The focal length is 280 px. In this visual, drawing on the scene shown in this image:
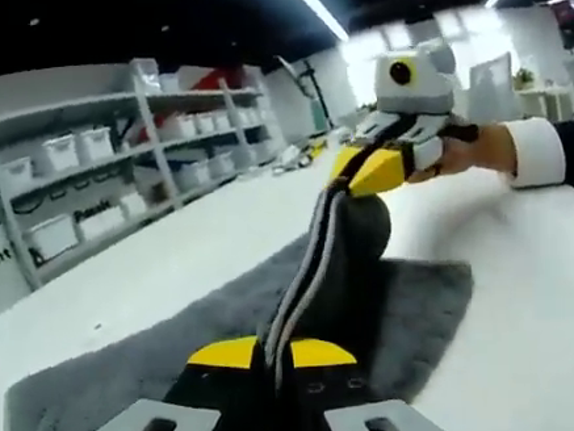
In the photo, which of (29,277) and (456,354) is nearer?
(456,354)

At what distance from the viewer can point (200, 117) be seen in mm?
3066

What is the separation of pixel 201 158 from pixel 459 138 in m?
3.998

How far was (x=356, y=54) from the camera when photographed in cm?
519.0

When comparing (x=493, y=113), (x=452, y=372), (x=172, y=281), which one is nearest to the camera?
(x=452, y=372)

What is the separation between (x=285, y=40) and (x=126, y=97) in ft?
11.910

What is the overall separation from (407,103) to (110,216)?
2511 millimetres

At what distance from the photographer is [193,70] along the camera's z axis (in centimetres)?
400.9

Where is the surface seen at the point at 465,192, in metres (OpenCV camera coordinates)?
(0.256, -0.032, 0.340)

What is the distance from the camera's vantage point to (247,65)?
5.086 m

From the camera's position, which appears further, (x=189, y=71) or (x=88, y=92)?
(x=189, y=71)

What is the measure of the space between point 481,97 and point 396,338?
1350 mm

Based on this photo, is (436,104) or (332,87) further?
(332,87)

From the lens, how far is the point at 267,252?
1.233 ft

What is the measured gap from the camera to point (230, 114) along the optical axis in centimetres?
351.7

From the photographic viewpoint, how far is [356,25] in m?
4.863

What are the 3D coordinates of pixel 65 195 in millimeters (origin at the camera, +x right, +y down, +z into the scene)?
(-2072, -189, 2013)

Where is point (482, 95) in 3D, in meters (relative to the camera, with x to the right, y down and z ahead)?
(0.920, -0.546, 0.972)

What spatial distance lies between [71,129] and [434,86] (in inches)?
118.17

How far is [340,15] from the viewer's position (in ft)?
13.696

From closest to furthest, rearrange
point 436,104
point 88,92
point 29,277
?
1. point 436,104
2. point 29,277
3. point 88,92

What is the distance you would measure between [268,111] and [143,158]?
2989 mm

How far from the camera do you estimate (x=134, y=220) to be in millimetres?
2206
